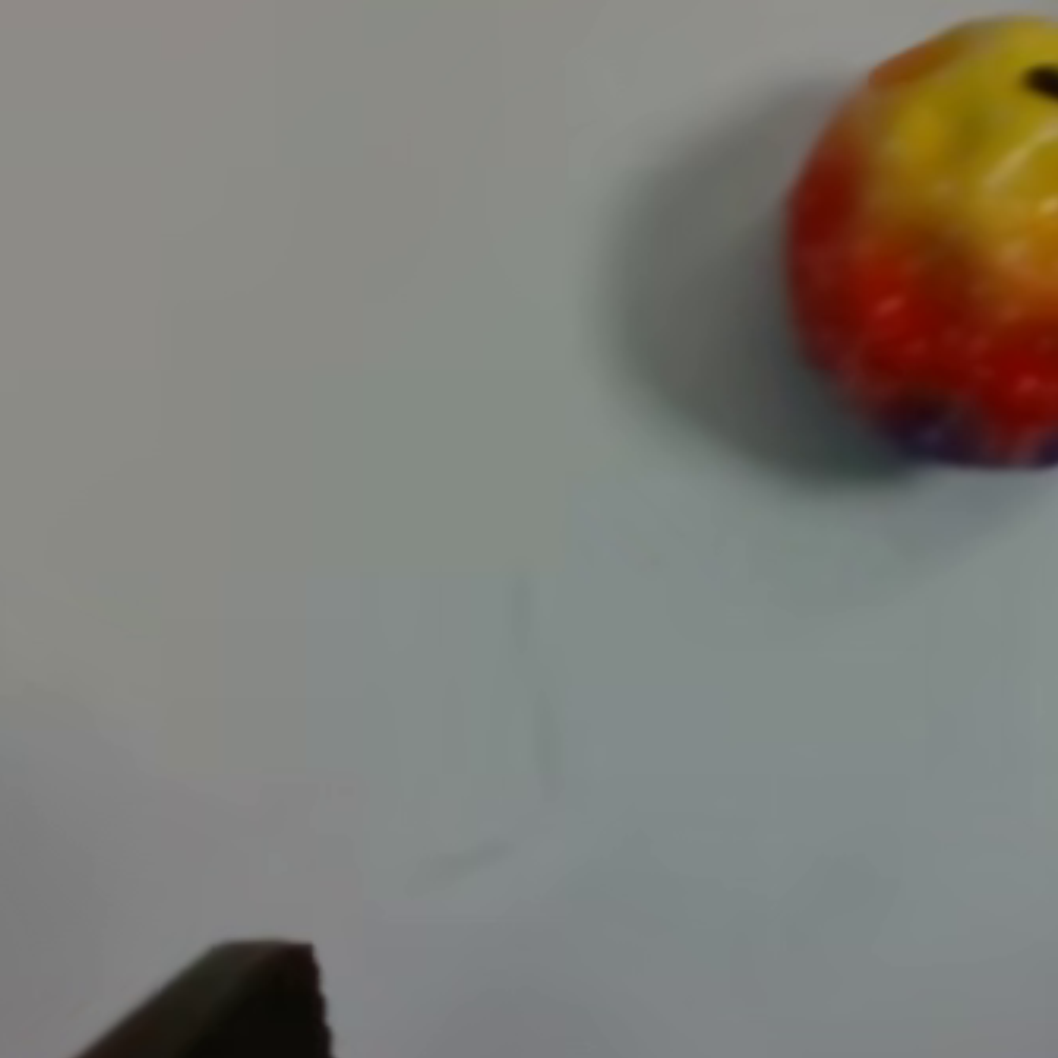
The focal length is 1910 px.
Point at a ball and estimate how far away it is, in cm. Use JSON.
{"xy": [1015, 241], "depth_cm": 26.9}
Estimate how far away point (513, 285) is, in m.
0.314
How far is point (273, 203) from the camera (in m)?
0.307
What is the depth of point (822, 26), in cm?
32.7
